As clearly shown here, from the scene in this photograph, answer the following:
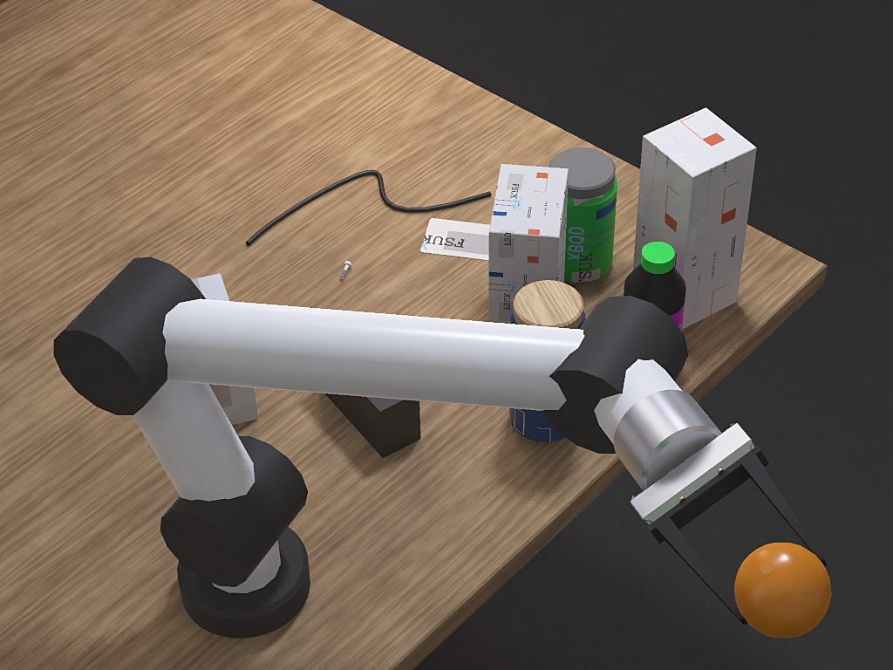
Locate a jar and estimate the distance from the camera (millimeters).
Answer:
(589, 213), 1806 millimeters

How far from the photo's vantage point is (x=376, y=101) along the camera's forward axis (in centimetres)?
209.7

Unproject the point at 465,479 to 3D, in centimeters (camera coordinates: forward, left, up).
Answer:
(169.4, -1.7, -13.1)

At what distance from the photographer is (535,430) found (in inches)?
67.22

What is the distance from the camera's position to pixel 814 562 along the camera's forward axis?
1.233 metres

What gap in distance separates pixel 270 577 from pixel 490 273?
0.363m

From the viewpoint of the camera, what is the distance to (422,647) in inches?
61.95

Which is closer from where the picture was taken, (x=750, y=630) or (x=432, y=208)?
(x=432, y=208)

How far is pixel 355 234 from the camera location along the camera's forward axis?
1.936 meters

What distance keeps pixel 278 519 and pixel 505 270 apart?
0.354 metres

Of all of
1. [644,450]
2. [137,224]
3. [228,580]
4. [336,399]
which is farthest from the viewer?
[137,224]

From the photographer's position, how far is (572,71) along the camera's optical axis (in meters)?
3.282

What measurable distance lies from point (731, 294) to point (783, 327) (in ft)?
3.287

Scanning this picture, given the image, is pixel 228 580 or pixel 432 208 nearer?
pixel 228 580

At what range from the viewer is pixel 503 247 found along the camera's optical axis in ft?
5.609

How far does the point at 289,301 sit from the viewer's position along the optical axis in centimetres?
186.5

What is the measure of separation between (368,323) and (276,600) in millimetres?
276

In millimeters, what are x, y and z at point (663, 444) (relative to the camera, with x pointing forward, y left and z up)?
(1339, -156, -79)
